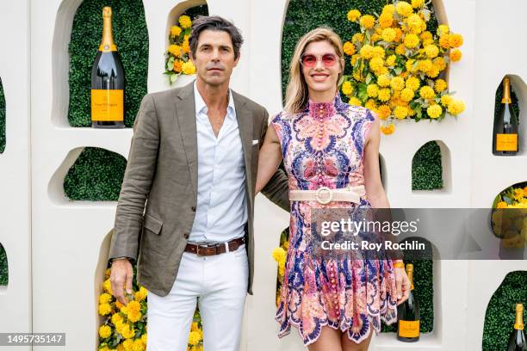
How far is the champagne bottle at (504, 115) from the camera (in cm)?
241.4
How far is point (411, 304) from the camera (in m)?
2.43
